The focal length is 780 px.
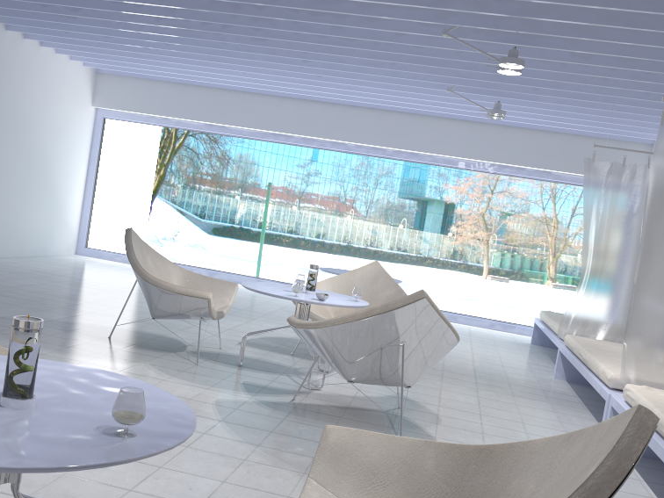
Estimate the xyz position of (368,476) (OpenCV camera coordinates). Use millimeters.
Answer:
(94, 589, 2015)

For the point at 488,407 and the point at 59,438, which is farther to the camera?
the point at 488,407

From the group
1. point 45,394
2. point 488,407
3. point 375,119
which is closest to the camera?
point 45,394

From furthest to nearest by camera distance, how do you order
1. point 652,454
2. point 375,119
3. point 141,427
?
1. point 375,119
2. point 652,454
3. point 141,427

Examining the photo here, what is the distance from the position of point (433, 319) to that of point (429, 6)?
2.22m

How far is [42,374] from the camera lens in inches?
74.4

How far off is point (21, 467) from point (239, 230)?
10577 mm

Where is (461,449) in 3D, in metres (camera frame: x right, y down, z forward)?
(0.34, 0.52, 2.03)

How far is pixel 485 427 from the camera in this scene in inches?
175

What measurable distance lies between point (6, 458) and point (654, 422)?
121cm

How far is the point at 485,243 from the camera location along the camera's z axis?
11.2 m

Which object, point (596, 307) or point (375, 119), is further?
point (375, 119)

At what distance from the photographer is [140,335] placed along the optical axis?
5.43 metres

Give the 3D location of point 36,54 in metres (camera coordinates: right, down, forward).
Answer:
(-3.37, -2.23, 8.79)

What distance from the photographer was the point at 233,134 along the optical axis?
1011cm

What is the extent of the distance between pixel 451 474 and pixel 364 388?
2.96 m

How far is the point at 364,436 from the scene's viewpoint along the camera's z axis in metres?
2.10

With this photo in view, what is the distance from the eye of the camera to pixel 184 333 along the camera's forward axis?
5830 millimetres

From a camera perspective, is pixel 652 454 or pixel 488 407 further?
pixel 488 407

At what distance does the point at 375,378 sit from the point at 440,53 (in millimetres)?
3345

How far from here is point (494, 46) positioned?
5985 millimetres

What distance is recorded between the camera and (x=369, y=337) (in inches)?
152

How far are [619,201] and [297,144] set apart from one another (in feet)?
14.9
